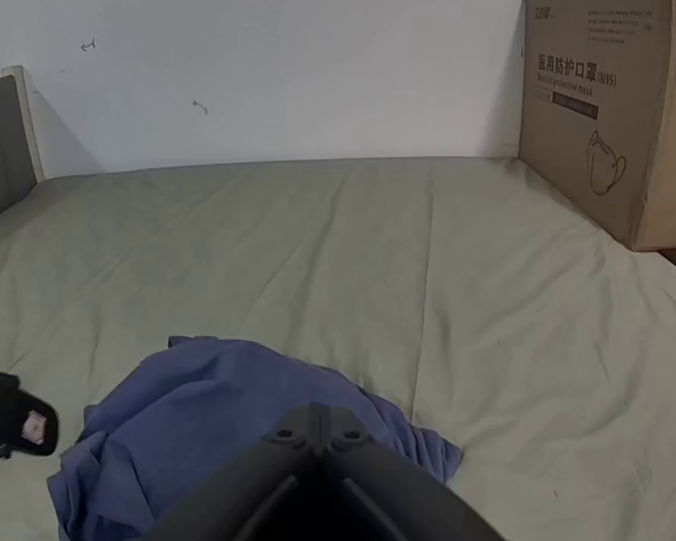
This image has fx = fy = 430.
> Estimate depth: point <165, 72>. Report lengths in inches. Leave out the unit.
41.4
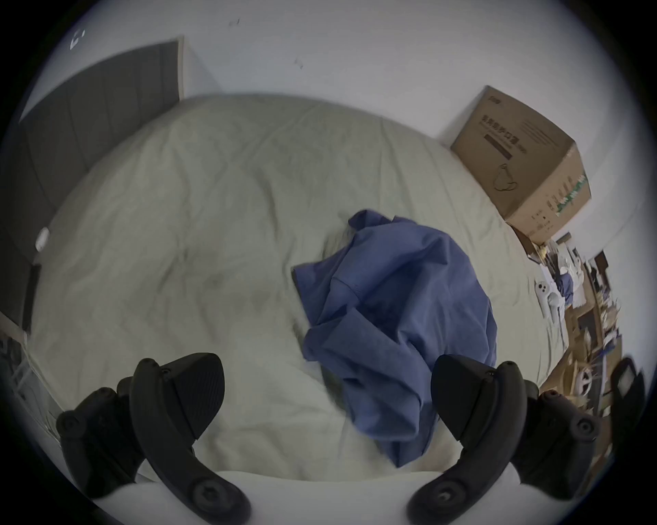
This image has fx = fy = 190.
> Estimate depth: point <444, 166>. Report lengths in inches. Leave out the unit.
23.0
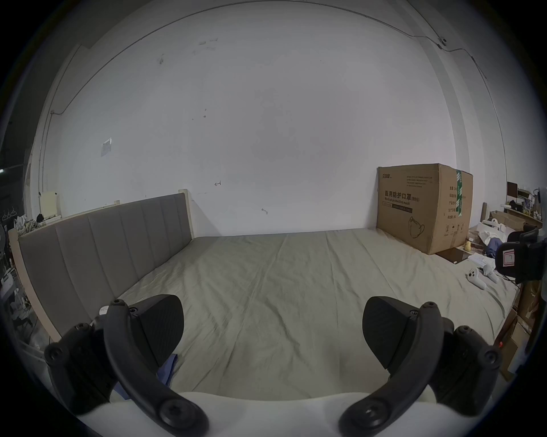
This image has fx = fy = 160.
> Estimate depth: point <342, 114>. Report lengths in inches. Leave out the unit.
39.2
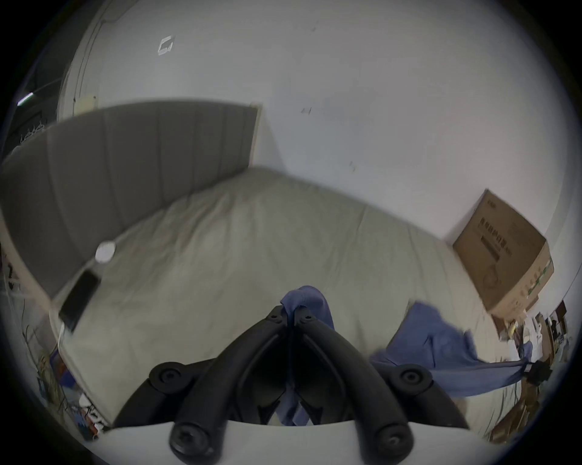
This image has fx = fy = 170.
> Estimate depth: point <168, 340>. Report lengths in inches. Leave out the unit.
7.6
